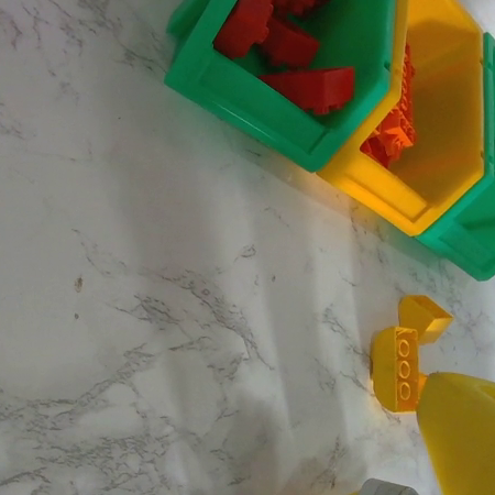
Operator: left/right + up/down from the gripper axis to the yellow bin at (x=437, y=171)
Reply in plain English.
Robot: In the gripper's frame, pointing the fingers straight at the yellow bin at (x=437, y=171) calls for a shift of 0.186 m to the right and 0.036 m down.
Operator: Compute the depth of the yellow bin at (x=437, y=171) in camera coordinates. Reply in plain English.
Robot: The yellow bin at (x=437, y=171) sits 0.342 m from the camera.
